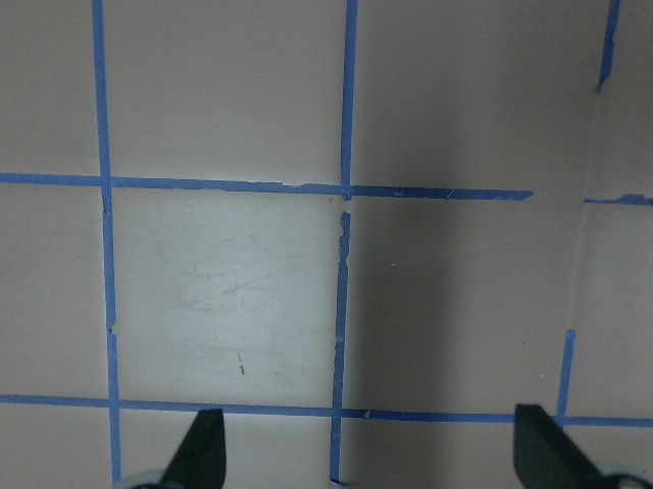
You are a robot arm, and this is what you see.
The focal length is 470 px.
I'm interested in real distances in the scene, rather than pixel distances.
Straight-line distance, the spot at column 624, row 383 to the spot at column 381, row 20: forty-five centimetres.
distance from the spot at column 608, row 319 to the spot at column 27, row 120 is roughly sixty-two centimetres
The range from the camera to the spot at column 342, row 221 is forty-eight centimetres.
